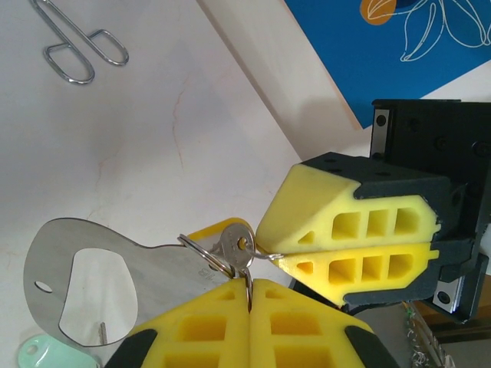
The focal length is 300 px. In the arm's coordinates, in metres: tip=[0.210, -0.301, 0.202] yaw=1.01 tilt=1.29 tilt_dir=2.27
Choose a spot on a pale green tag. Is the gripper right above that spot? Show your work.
Pale green tag: at (34, 354)
Spot straight below the gripper: below the image
Gap right in the image ~ -0.006 m
Gap up in the image ~ 0.007 m
Image right, in the arm's axes = (cos(yaw), sin(yaw)) = (cos(1.01), sin(1.01)) = (0.532, 0.847)
Image up, in the arm's axes = (-sin(yaw), cos(yaw)) = (-0.847, 0.532)
Move = gap right * image right + gap up * image up = -0.006 * (0.532, 0.847) + 0.007 * (-0.847, 0.532) = (-0.009, -0.001) m
Target = tip + move = (0.210, -0.301) + (-0.009, -0.001) = (0.201, -0.302) m
Length of the move = sqrt((-0.009)**2 + (-0.001)**2) = 0.009 m
Lined up (within 0.02 m)? 0.009 < 0.02, so yes
